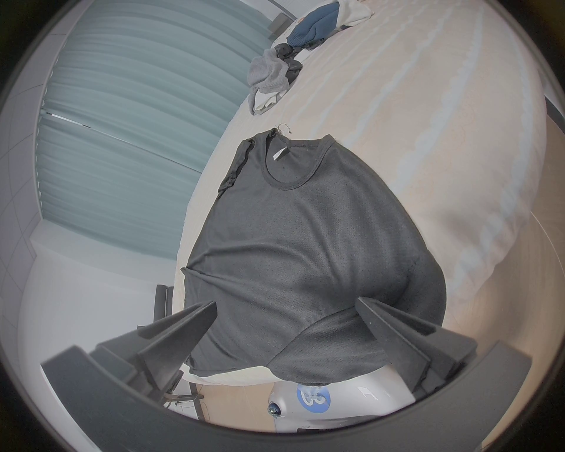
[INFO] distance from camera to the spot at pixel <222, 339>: 20.9 centimetres.
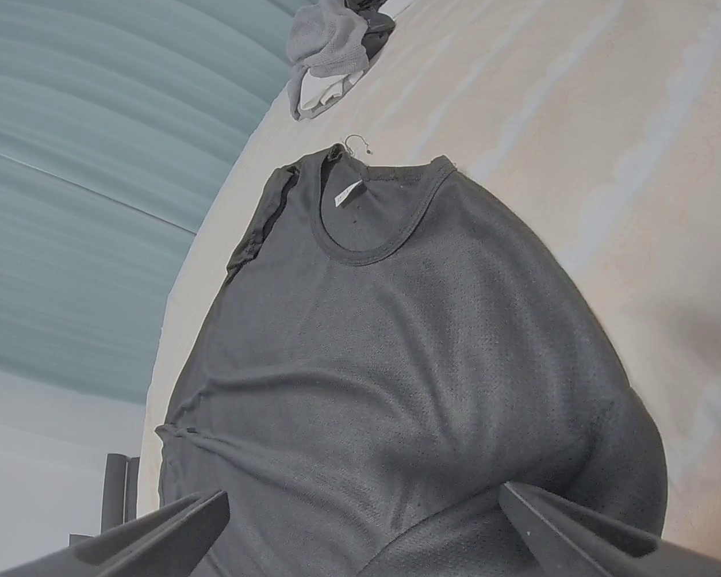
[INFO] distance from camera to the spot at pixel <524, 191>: 13.3 centimetres.
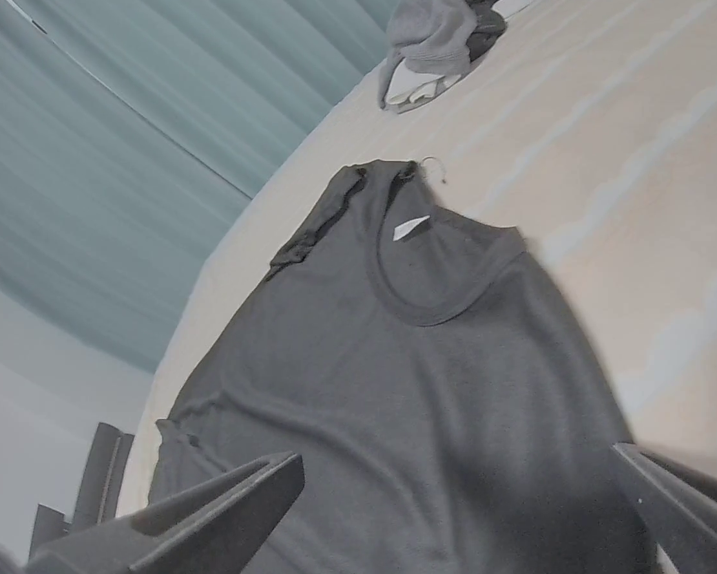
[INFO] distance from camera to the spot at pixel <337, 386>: 21.3 centimetres.
